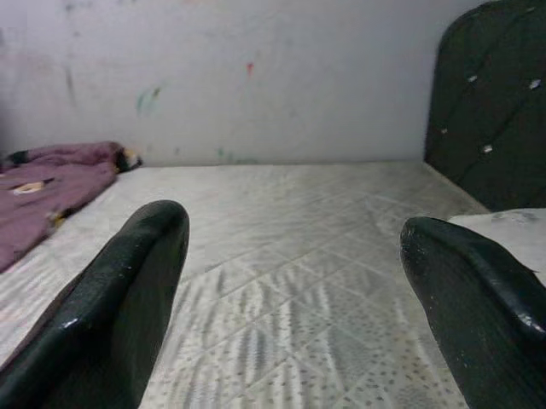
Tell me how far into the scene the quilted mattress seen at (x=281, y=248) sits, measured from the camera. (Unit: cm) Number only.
84.5
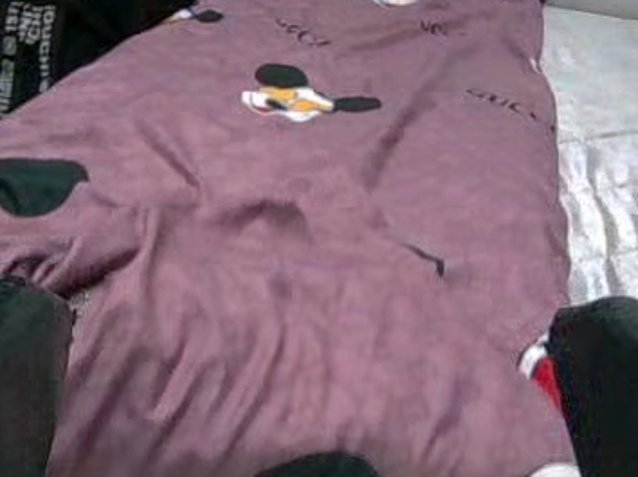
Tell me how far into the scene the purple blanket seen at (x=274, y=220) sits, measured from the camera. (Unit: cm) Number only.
44.2
